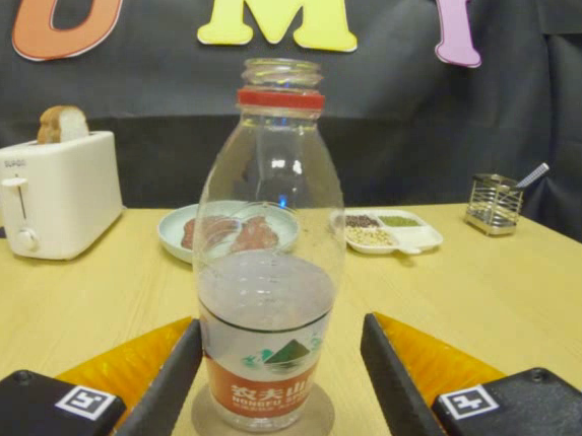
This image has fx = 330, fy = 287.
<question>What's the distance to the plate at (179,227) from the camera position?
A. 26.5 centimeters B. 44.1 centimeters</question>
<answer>B</answer>
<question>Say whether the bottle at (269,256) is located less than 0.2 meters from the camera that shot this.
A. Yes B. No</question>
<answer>A</answer>
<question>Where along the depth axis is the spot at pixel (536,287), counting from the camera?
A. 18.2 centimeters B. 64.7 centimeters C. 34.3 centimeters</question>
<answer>C</answer>
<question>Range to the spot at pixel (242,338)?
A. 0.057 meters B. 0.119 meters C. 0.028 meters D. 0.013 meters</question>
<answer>B</answer>
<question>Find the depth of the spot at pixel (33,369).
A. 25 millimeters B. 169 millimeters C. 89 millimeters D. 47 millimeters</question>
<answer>B</answer>
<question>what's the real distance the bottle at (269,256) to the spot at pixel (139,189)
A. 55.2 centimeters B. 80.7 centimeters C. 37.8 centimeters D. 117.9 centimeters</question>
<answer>A</answer>
